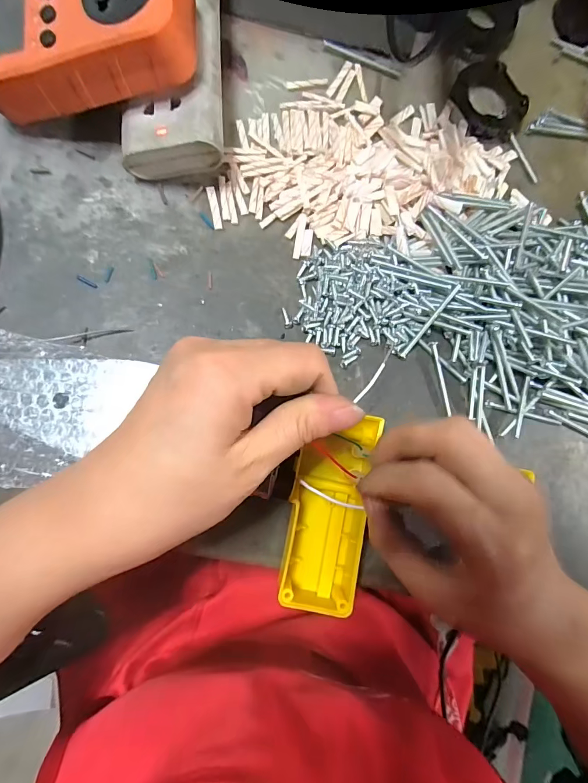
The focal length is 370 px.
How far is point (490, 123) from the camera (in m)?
0.28
